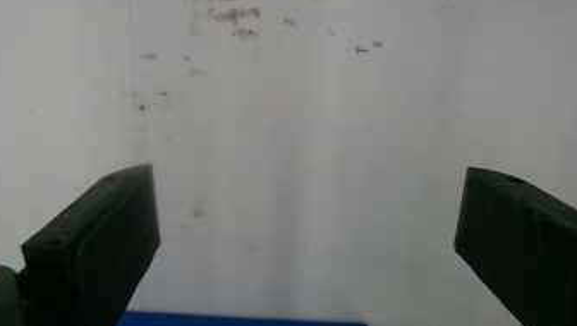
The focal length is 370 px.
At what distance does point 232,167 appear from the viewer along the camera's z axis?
0.773 feet

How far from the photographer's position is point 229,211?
24.2 cm

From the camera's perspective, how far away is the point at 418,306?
25.7 centimetres

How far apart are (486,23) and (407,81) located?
2.10 inches

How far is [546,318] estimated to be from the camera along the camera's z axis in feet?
0.218

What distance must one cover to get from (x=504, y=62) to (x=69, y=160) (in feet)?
0.900

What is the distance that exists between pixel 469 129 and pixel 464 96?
0.79 inches

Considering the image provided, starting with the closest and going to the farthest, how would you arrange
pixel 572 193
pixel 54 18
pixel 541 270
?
pixel 541 270
pixel 54 18
pixel 572 193

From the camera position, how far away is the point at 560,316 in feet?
0.208

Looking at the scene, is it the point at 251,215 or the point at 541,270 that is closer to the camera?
the point at 541,270

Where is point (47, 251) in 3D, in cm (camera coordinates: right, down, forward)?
(-4.0, 1.5, 5.9)

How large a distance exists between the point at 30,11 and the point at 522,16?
0.288 metres

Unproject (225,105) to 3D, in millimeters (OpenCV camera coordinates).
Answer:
(-39, -35, 227)

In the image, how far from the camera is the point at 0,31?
21.8cm

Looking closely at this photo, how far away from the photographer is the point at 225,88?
0.224m

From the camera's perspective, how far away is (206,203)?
0.241 m

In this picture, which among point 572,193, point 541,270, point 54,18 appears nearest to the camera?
point 541,270

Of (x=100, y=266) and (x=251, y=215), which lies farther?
(x=251, y=215)

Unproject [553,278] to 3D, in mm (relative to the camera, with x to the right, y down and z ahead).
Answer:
(44, 19, 65)

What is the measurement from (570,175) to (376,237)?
0.406 ft

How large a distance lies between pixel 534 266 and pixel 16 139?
0.912 feet

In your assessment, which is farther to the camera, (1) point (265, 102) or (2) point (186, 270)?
(2) point (186, 270)

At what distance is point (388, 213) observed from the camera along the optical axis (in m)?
0.242
